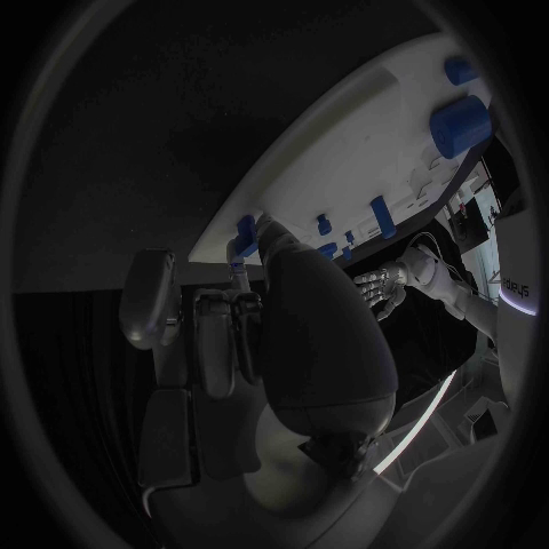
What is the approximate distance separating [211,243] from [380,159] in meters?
0.171

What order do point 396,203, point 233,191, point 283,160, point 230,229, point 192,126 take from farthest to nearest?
point 396,203, point 230,229, point 233,191, point 283,160, point 192,126

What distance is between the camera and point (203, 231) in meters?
0.147

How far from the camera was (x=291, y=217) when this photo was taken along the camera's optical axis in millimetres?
133

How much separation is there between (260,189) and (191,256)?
0.120 meters

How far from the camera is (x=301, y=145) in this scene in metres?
0.075

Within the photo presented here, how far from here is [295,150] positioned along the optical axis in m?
0.078

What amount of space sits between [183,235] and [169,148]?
85mm

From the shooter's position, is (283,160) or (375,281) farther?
(375,281)

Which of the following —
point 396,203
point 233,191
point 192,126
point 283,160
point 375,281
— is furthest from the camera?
point 375,281

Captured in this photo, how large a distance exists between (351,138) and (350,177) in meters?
0.035

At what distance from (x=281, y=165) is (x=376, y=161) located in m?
0.076

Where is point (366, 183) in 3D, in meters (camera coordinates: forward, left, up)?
(0.112, -0.084, 0.065)

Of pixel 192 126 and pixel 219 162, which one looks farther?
pixel 219 162

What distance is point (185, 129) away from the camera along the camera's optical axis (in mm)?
60

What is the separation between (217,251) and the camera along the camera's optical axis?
0.181 meters

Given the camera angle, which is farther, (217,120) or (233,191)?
(233,191)

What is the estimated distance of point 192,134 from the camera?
6.4 cm

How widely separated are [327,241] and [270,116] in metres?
0.229

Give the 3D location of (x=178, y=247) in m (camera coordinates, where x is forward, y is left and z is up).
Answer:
(0.154, 0.105, 0.024)

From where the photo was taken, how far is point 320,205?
0.128 m

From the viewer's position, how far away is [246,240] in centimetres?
13.0

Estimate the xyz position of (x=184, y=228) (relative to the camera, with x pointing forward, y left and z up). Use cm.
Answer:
(13.0, 8.3, 3.6)
